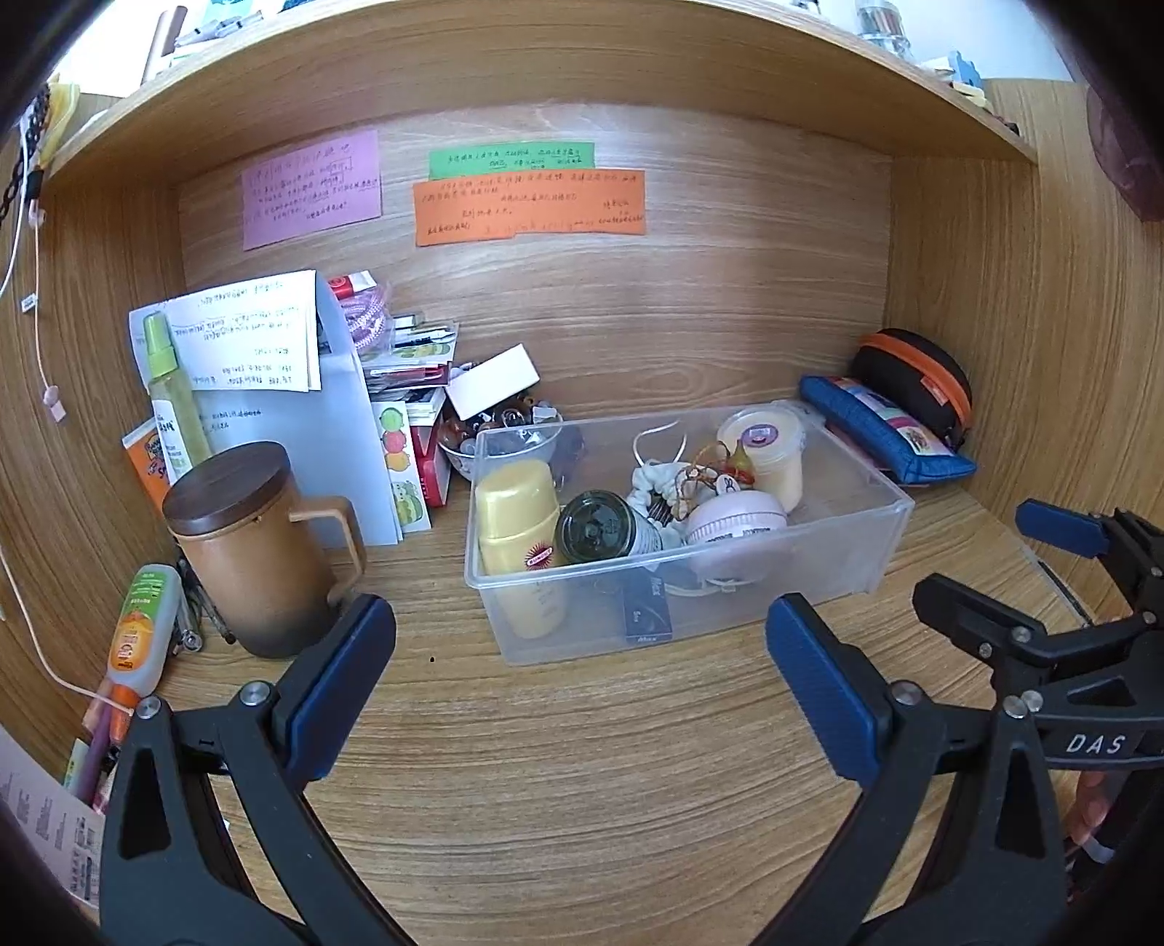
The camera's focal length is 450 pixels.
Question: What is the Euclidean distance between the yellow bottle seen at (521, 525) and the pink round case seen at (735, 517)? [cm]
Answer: 11.1 cm.

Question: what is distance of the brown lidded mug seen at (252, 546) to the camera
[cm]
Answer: 18.6 cm.

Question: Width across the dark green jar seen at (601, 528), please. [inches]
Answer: 1.7 in.

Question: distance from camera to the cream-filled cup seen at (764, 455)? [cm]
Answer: 29.0 cm.

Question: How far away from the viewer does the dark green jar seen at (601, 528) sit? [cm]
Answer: 21.3 cm.

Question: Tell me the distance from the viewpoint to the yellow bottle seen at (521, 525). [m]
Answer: 0.206 m.

